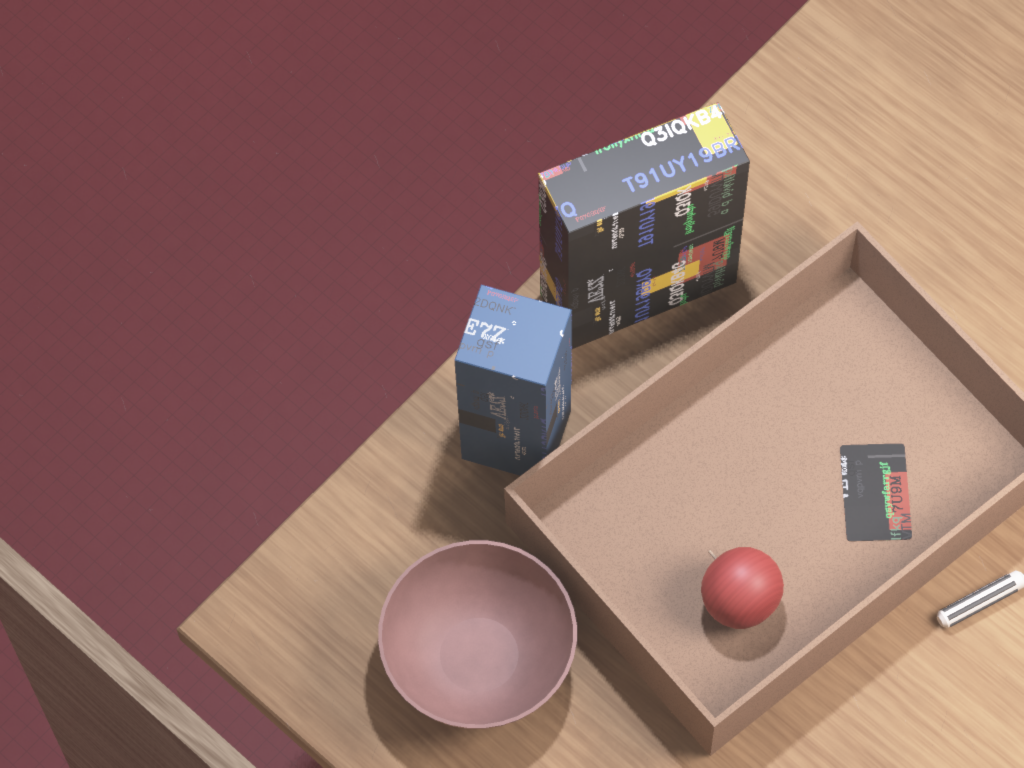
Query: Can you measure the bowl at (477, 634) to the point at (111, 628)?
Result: Roughly 0.77 m.
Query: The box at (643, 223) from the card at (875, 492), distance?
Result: Approximately 0.31 m.
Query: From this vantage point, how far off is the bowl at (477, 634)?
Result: 2.60 m from the camera.
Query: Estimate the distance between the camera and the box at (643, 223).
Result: The depth is 2.55 m.
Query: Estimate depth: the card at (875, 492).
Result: 2.64 m.
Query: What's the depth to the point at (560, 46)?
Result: Maybe 3.54 m.
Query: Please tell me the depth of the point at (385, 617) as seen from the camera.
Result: About 2.55 m from the camera.
